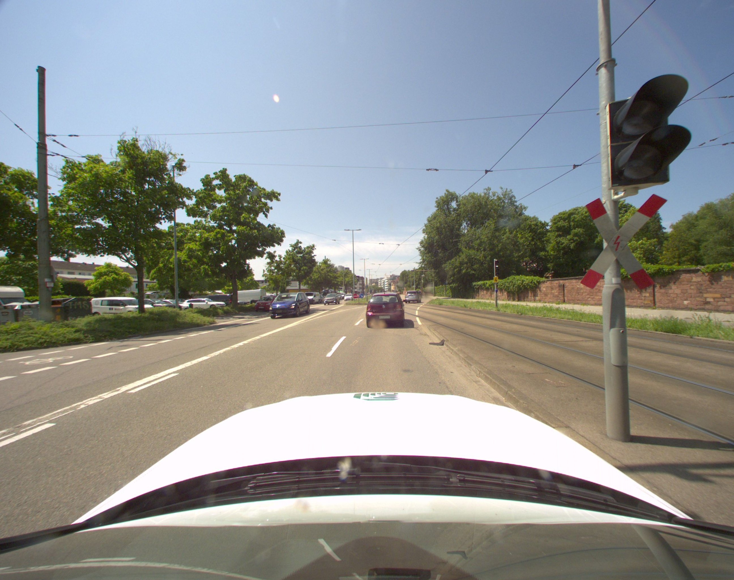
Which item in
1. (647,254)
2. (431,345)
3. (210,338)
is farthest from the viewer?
(647,254)

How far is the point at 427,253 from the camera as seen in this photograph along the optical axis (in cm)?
4828

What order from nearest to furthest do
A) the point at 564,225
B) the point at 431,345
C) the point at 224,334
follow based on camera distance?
the point at 431,345
the point at 224,334
the point at 564,225

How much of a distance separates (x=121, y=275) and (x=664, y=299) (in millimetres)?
56624

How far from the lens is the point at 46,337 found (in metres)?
9.61

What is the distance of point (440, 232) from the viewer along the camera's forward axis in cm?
4541

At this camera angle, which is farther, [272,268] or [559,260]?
[559,260]

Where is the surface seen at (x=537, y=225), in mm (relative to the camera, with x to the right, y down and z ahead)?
(41695, -15534, 69281)

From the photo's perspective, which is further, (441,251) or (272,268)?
(441,251)

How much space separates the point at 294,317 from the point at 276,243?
7.70 metres

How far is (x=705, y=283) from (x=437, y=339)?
13.4 m

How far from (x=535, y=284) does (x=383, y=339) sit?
21.7 meters

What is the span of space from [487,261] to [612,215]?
54.2m

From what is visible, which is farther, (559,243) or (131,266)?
(559,243)

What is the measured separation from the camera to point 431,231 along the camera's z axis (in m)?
44.5

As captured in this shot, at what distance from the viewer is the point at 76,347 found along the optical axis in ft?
30.1

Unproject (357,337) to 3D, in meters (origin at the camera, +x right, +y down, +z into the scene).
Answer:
(-0.50, 1.64, 9.38)

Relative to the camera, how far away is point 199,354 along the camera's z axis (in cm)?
705

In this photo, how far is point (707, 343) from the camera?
654 centimetres

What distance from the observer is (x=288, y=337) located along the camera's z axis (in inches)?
373

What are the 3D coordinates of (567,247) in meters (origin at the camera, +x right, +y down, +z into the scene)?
(46.36, -9.55, 65.24)

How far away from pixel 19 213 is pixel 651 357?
82.4 feet

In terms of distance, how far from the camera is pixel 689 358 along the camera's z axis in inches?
207
